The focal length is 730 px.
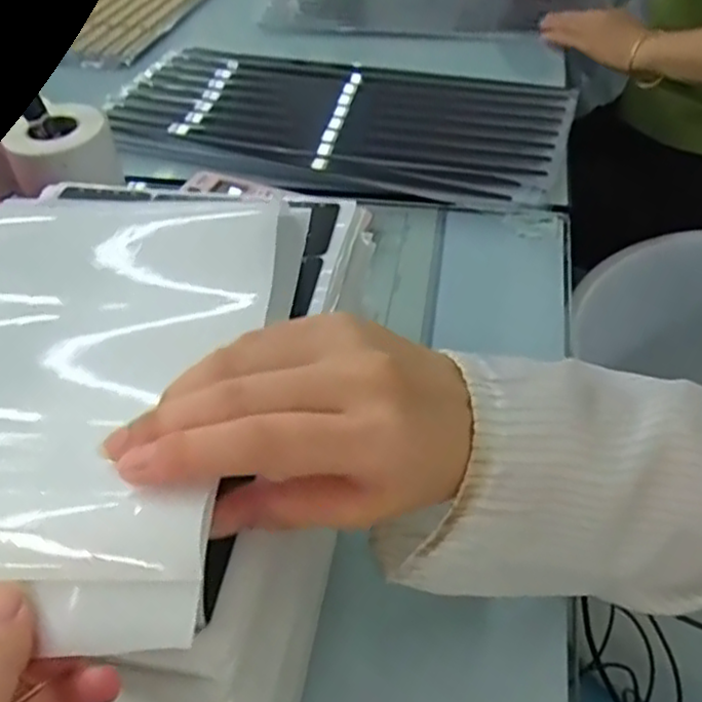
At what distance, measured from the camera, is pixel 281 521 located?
0.255 meters

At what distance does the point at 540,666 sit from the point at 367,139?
506 mm

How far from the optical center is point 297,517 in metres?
0.256

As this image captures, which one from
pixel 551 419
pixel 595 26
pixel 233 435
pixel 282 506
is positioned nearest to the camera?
pixel 233 435

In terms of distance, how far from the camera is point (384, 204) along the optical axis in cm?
66.2

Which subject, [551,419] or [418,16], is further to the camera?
[418,16]

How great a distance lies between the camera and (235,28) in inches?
40.01

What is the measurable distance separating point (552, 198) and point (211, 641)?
0.501 meters

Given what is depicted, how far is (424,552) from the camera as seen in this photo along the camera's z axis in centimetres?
30.1

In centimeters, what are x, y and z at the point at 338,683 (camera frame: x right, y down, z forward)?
(-0.7, 17.0, 37.4)

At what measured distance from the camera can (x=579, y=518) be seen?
29.1 centimetres

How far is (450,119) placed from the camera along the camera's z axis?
72.6cm

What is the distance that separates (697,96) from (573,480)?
817 millimetres

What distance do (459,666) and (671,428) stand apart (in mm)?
163

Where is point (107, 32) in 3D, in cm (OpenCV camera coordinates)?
(-32.0, -41.8, 96.2)

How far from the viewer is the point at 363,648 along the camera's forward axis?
0.379m

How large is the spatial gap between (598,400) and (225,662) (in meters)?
0.178

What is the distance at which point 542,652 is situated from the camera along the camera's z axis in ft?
1.180

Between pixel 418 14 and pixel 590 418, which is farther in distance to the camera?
pixel 418 14

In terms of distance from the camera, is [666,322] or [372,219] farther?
[666,322]

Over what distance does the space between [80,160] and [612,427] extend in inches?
19.15

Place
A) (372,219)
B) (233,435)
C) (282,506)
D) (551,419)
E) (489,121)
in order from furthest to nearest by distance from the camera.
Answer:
(489,121) > (372,219) > (551,419) > (282,506) > (233,435)

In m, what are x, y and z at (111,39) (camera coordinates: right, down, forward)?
(-0.307, -0.399, 0.940)
